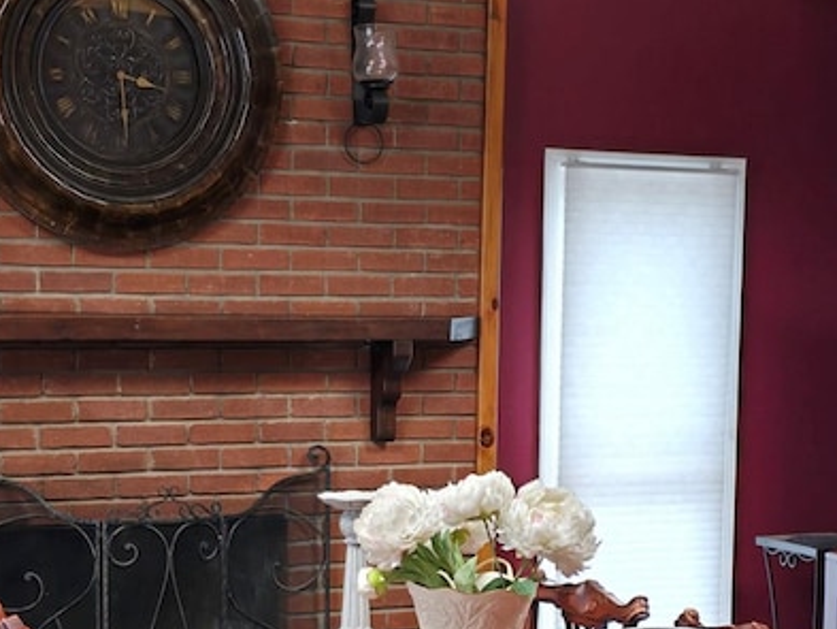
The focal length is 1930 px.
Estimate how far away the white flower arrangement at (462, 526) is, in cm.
306.1
